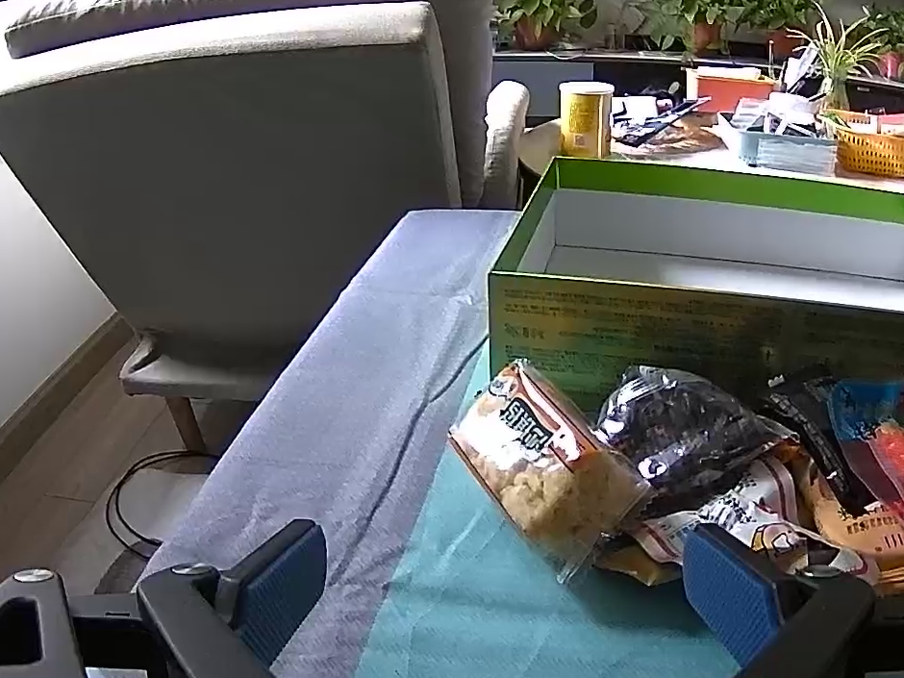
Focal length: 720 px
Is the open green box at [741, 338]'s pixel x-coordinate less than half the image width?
no
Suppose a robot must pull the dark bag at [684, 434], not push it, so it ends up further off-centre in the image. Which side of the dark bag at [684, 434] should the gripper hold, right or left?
right
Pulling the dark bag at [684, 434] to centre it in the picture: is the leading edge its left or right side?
left
